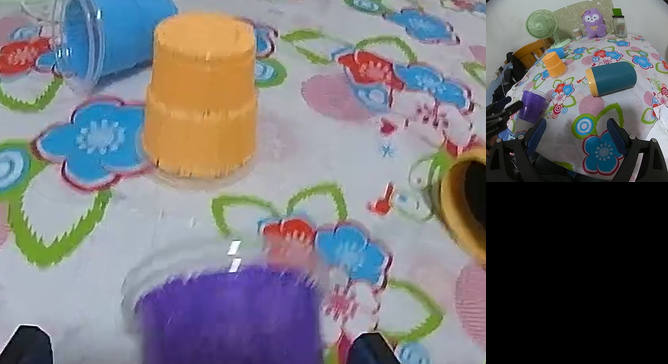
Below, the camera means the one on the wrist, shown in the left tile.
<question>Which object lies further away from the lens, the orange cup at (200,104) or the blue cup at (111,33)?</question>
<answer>the blue cup</answer>
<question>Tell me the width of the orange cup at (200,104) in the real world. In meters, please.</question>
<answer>0.06 m</answer>
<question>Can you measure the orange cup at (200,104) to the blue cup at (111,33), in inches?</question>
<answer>4 in</answer>
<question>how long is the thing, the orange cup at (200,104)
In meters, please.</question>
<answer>0.09 m</answer>
